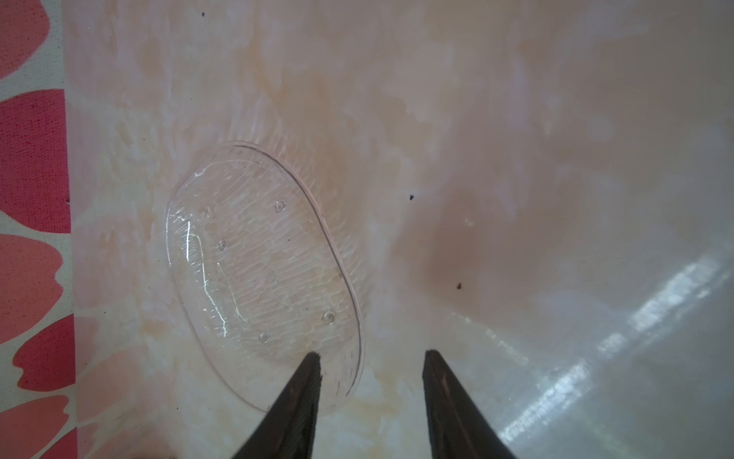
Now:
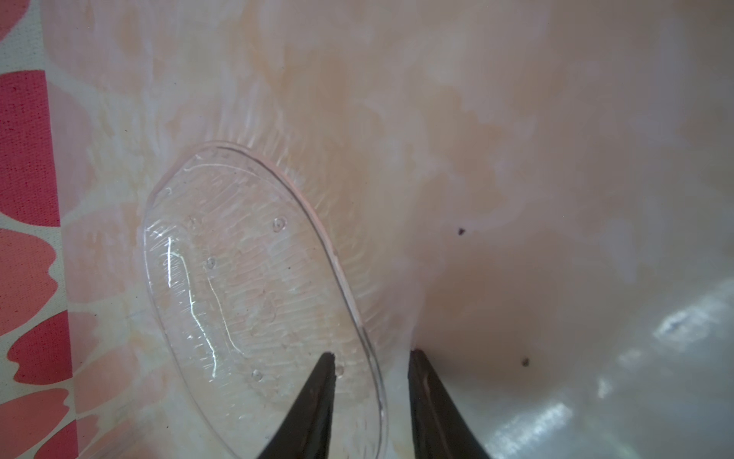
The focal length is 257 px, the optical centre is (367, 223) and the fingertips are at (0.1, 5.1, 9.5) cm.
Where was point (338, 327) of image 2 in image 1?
[329, 283]
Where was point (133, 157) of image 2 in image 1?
[150, 161]
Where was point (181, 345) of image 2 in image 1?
[197, 317]
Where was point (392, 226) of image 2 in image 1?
[365, 199]
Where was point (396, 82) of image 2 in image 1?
[364, 96]
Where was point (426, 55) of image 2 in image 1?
[383, 78]
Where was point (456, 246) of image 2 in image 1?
[409, 208]
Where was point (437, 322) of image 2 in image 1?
[399, 268]
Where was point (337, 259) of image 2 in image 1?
[328, 228]
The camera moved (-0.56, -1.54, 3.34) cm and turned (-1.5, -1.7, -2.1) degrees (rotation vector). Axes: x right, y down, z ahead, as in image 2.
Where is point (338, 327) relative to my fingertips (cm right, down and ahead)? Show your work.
In image 1: (329, 283)
Lens distortion: small
With the camera's turn undone = (329, 283) rotated by (1.5, 1.7, 2.1) degrees = (335, 274)
Disparity in y = 274 − 327 = -53 px
Pixels from centre = 274 − 223 = 51 px
Depth = (focal length × move down − pixels from centre × move ahead) ÷ disparity = (257 × (-1.54) − 51 × 3.34) ÷ (-53) = (-395.78 − 170.34) ÷ (-53) = -566.12 ÷ (-53) = 10.7 cm
Right of the camera ≈ -1.2 cm
Down from the camera ≈ 4.0 cm
Offset = (right, down, depth) − fingertips = (-1.2, 4.0, 10.7) − (0.1, 5.1, 9.5) = (-1.3, -1.1, 1.2) cm
Between the fingers? no
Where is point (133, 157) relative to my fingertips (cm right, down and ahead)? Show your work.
In image 1: (150, 161)
Lens distortion: small
With the camera's turn undone = (150, 161) rotated by (1.5, 1.7, 2.1) degrees = (164, 148)
Disparity in x = 164 − 133 = 31 px
Pixels from centre = 164 − 367 = -203 px
Depth = (focal length × move right − pixels from centre × move ahead) ÷ disparity = (257 × (-0.56) − (-203) × 3.34) ÷ 31 = (-143.92 − (-678.02)) ÷ 31 = 534.1 ÷ 31 = 17.2 cm
Right of the camera ≈ -15.8 cm
Down from the camera ≈ -4.1 cm
Offset = (right, down, depth) − fingertips = (-15.8, -4.1, 17.2) − (0.1, 5.1, 9.5) = (-15.9, -9.2, 7.7) cm
Between the fingers? no
